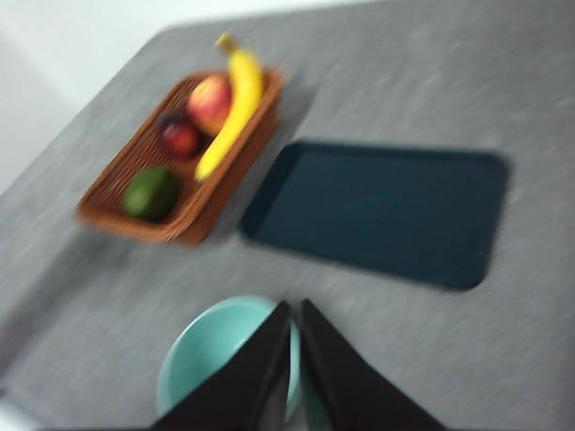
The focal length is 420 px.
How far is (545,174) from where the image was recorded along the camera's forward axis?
0.399 m

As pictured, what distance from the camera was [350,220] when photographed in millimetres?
446

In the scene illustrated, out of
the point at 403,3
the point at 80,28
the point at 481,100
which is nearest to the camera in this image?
the point at 481,100

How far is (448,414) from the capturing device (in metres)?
0.310

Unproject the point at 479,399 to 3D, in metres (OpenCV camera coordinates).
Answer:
(0.140, 0.134, 0.309)

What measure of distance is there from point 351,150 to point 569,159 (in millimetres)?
220

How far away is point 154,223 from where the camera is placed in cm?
54.3

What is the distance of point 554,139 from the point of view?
41.8 centimetres

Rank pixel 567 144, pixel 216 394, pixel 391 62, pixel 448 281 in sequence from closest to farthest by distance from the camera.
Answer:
pixel 216 394 → pixel 448 281 → pixel 567 144 → pixel 391 62

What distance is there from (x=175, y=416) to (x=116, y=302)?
0.475 meters

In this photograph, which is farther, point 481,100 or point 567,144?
point 481,100

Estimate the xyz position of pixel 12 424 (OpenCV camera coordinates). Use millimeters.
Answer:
(-288, 220, 447)

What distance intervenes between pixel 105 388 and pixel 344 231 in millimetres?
290

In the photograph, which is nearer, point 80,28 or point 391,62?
point 391,62

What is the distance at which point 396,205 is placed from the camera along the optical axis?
0.435 metres

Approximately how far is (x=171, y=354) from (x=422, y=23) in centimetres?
55.5

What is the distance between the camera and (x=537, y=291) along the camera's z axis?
338 mm

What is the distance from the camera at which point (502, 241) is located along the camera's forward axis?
37.4 cm

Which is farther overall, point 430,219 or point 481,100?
point 481,100

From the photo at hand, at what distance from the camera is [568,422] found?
0.923 feet

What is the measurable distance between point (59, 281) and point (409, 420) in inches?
23.25

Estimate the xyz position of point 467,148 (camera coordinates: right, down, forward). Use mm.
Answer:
(192, -71, 450)

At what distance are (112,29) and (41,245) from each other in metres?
0.593
